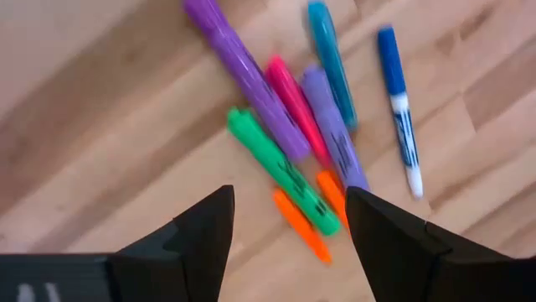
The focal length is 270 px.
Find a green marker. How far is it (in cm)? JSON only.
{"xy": [243, 125], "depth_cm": 17.5}
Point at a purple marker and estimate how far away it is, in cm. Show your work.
Pixel: (266, 100)
Opposite edges: (238, 83), (258, 69)
Size in pixels = √((258 - 238)² + (83 - 69)²) = 24 px
Physical size ≈ 1.5 cm
Depth = focal length × physical size / size in pixels = 270 × 1.5 / 24 = 16.9 cm
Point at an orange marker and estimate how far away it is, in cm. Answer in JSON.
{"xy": [291, 212], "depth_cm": 20.8}
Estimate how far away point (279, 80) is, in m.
0.175
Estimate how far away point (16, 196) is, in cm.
17.4
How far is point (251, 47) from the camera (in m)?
0.172
